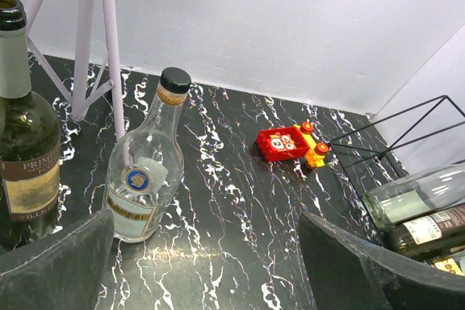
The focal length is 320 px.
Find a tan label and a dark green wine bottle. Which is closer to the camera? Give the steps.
Tan label: pixel (31, 181), depth ≈ 30.1 cm
Dark green wine bottle: pixel (11, 124), depth ≈ 26.0 cm
Compare the depths: 26.0 < 30.1
Closer to the camera: dark green wine bottle
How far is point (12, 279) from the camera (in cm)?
7.3
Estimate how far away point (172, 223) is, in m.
0.495
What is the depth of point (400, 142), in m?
0.930
